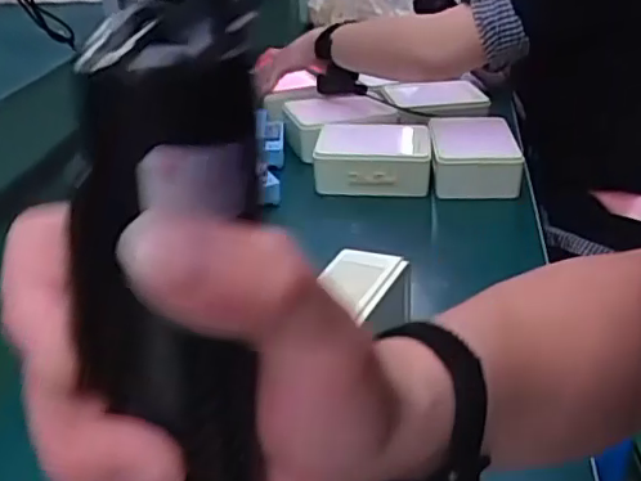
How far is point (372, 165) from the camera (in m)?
0.890
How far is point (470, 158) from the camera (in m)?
0.899
